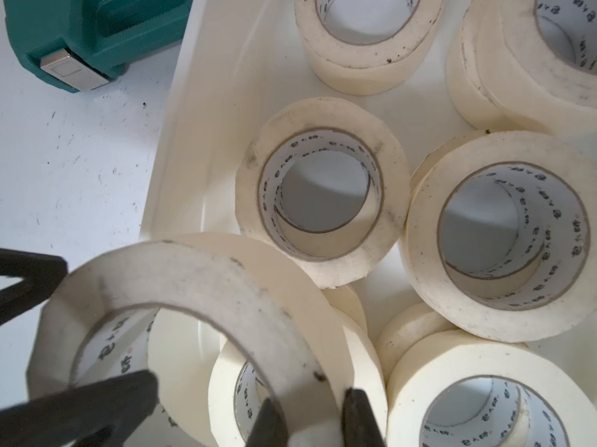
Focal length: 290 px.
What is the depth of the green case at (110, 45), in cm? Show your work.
Actual size ≈ 13.4 cm
Edges: (11, 45), (170, 45)
Size in the image = 170 − 11 = 159 px
Depth = focal length × actual size ÷ size in the image = 290 × 13.4 ÷ 159 = 24.4 cm
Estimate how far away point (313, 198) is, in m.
0.26
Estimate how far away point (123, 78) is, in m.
0.29
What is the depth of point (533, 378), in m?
0.16
